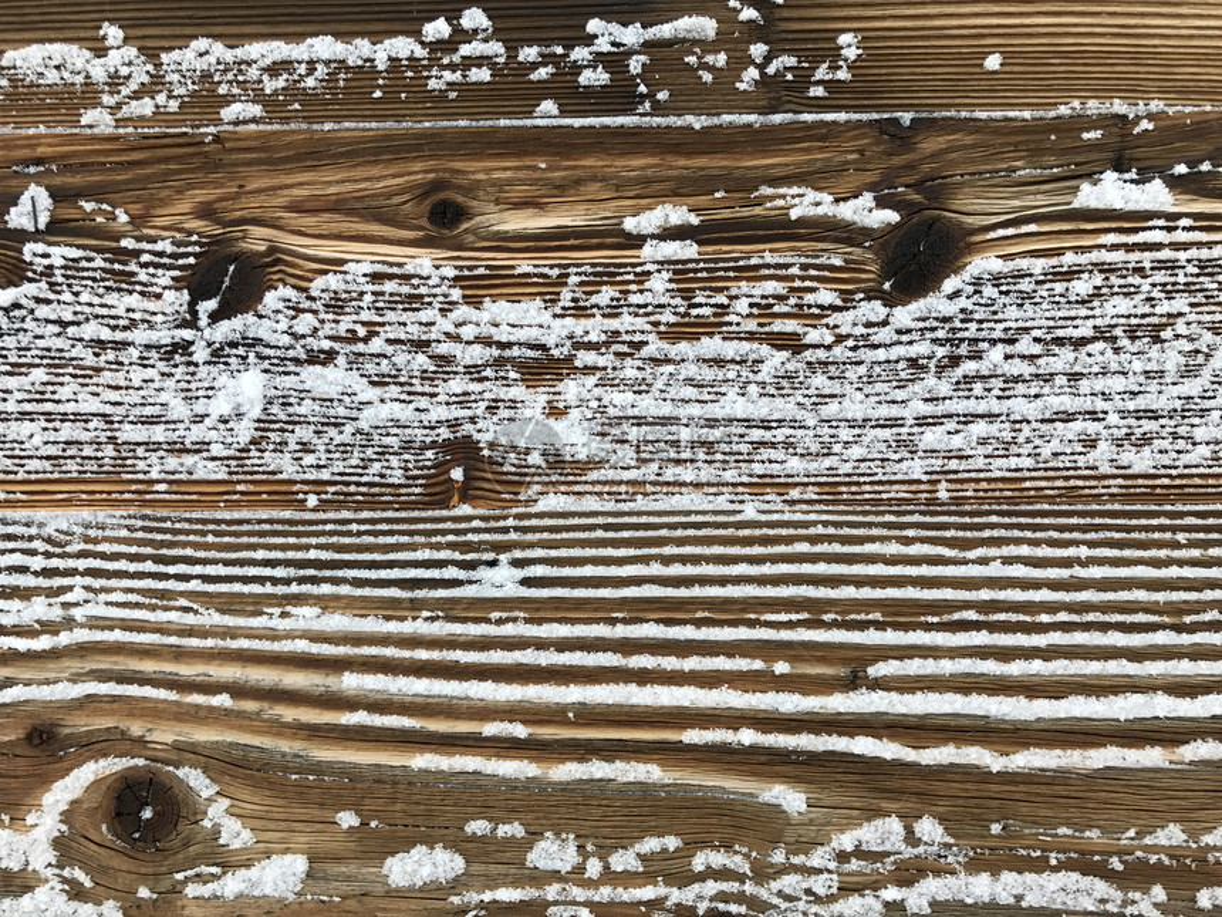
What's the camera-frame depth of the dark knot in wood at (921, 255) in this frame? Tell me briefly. Approximately 0.337 m.
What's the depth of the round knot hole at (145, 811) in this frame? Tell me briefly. Approximately 0.327 m.
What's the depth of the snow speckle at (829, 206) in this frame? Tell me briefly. Approximately 0.336 m.
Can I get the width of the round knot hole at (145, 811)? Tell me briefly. I'd say 0.023 m.
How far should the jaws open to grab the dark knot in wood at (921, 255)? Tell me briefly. 0.030 m, roughly.
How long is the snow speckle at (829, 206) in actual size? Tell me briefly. Somewhere around 0.048 m.
